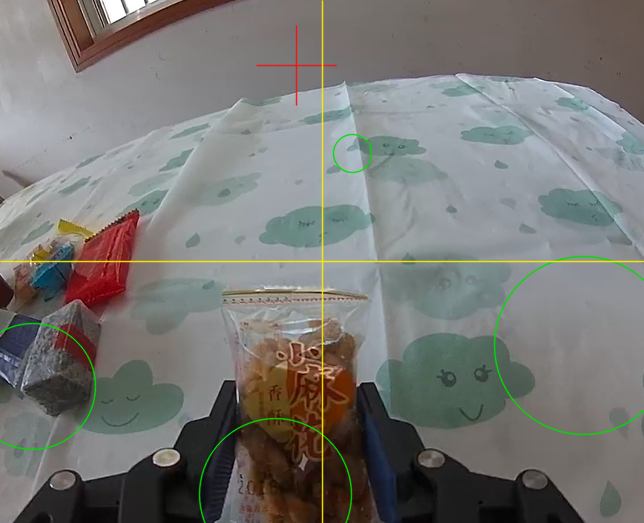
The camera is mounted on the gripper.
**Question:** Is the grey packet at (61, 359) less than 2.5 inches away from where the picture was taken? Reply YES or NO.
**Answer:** NO.

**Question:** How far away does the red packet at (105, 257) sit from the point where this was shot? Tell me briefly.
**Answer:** The red packet at (105, 257) sits about 9.0 inches away.

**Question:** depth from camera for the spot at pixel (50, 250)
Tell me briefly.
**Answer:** Roughly 10.0 inches.

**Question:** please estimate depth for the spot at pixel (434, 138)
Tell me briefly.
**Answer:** Somewhere near 11.6 inches.

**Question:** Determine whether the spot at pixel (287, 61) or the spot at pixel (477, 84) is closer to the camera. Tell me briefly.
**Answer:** The spot at pixel (477, 84), I think.

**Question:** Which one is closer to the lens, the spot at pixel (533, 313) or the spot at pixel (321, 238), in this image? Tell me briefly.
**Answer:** It looks like the spot at pixel (533, 313) is nearer.

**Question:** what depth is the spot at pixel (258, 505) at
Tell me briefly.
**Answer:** Close to 3.4 inches.

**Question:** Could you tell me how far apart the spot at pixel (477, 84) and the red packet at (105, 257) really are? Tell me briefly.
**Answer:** Straight line: 19.1 inches.

